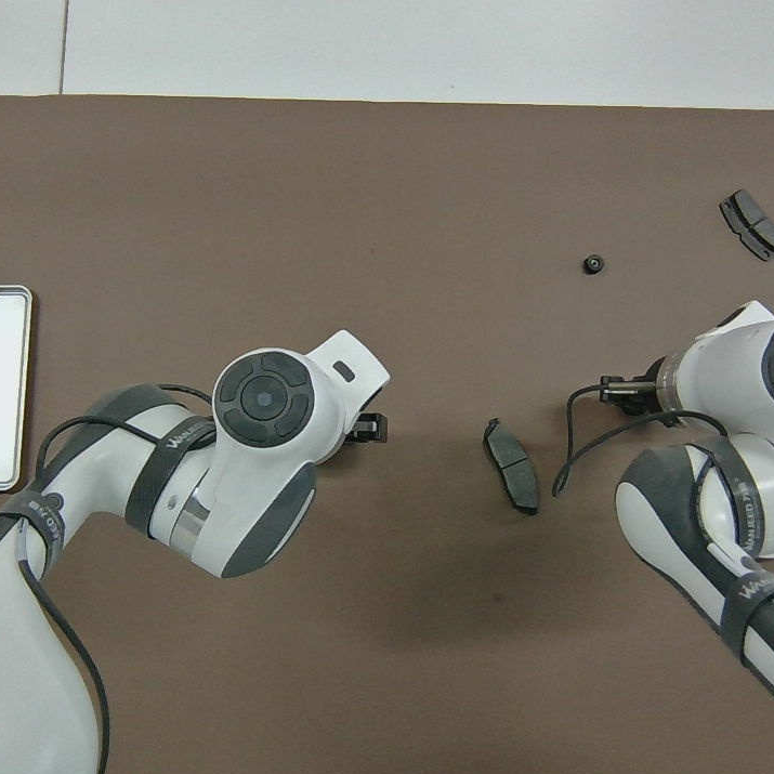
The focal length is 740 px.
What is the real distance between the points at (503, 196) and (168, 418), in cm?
54.0
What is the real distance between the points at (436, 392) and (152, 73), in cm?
53.9
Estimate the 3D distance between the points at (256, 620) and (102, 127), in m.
0.630
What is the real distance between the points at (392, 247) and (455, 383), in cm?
18.3
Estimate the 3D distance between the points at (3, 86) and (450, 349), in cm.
65.0
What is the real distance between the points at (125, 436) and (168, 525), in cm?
7.4
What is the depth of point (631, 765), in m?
0.824
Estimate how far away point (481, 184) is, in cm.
91.7
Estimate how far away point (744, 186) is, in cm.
92.0
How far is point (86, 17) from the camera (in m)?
0.944
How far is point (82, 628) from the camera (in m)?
0.855
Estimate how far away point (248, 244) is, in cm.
90.1
